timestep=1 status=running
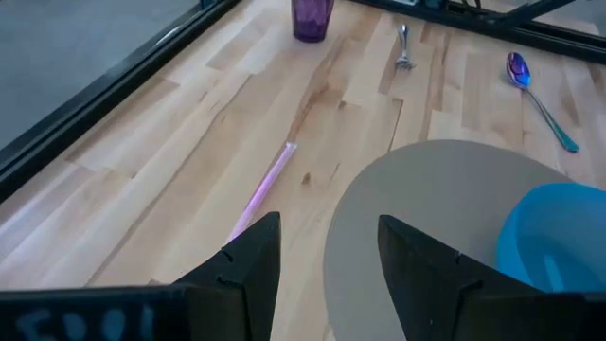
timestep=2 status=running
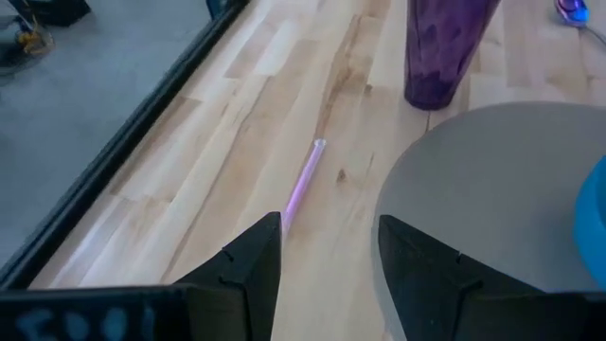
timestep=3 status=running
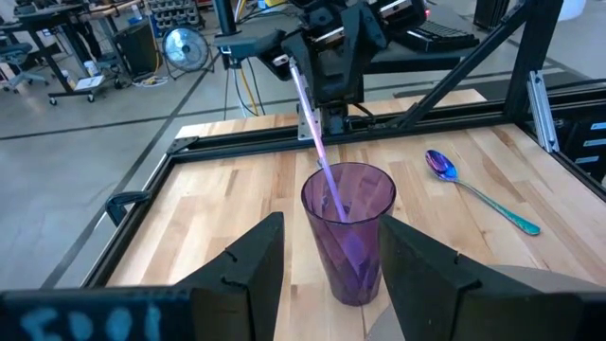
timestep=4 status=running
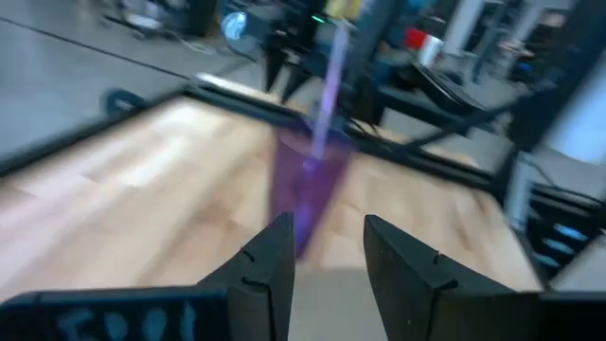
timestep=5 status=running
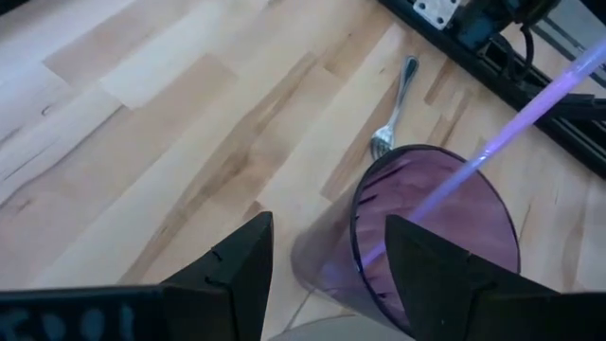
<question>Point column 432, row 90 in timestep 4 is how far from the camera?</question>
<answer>Point column 432, row 90 in timestep 4 has a depth from the camera of 0.933 m.</answer>
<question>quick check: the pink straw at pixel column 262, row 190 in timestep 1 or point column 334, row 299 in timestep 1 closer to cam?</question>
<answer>When the pink straw at pixel column 262, row 190 in timestep 1 and point column 334, row 299 in timestep 1 are compared by distance to the camera, the closer is point column 334, row 299 in timestep 1.</answer>
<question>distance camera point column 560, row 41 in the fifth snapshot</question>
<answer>From the lens, point column 560, row 41 in the fifth snapshot is about 0.509 m away.</answer>
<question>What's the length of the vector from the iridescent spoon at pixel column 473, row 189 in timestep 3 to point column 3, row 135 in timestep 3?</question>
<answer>The iridescent spoon at pixel column 473, row 189 in timestep 3 and point column 3, row 135 in timestep 3 are 4.322 m apart.</answer>
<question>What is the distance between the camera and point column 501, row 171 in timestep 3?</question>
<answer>The range from the camera to point column 501, row 171 in timestep 3 is 0.511 m.</answer>
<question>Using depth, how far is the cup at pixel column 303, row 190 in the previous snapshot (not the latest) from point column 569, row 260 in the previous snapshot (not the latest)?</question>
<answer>The Euclidean distance from the cup at pixel column 303, row 190 in the previous snapshot (not the latest) to point column 569, row 260 in the previous snapshot (not the latest) measures 0.691 m.</answer>
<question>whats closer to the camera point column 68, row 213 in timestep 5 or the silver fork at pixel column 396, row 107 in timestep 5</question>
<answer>For point column 68, row 213 in timestep 5 versus the silver fork at pixel column 396, row 107 in timestep 5, closer to the camera is point column 68, row 213 in timestep 5.</answer>
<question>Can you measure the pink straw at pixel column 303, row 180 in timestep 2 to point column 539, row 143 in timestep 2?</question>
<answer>The distance of the pink straw at pixel column 303, row 180 in timestep 2 from point column 539, row 143 in timestep 2 is about 0.260 m.</answer>
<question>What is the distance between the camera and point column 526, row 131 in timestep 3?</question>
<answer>By my estimate, point column 526, row 131 in timestep 3 is 0.589 m from the camera.</answer>
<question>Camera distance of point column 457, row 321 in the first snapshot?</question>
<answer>Along the camera's viewing axis, point column 457, row 321 in the first snapshot is 0.061 m out.</answer>
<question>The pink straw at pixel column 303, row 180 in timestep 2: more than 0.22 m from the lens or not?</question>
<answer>Yes</answer>
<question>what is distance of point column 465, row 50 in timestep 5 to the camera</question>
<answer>The camera depth at point column 465, row 50 in timestep 5 is 0.403 m.</answer>
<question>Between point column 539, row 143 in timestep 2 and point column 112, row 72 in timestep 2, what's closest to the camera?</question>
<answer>Weighing point column 539, row 143 in timestep 2 against point column 112, row 72 in timestep 2 for camera distance, the nearer is point column 539, row 143 in timestep 2.</answer>
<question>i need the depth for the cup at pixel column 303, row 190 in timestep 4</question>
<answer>The z-distance from the camera to the cup at pixel column 303, row 190 in timestep 4 is 0.306 m.</answer>
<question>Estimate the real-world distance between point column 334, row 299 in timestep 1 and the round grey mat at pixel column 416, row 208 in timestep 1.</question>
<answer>From point column 334, row 299 in timestep 1 to the round grey mat at pixel column 416, row 208 in timestep 1 it is 0.142 m.</answer>
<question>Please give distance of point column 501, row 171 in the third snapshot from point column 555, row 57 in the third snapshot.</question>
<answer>The real-world distance between point column 501, row 171 in the third snapshot and point column 555, row 57 in the third snapshot is approximately 2.974 m.</answer>
